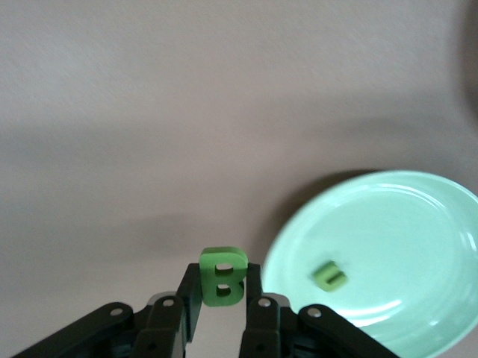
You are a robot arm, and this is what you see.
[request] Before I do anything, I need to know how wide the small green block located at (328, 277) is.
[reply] The estimated width of the small green block located at (328, 277) is 1.0 in.
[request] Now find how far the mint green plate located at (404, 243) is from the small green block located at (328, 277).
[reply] The 3D distance between the small green block located at (328, 277) and the mint green plate located at (404, 243) comes to 2.9 in.
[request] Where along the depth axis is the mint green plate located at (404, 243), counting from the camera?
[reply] The mint green plate located at (404, 243) appears at a camera distance of 9.9 in.
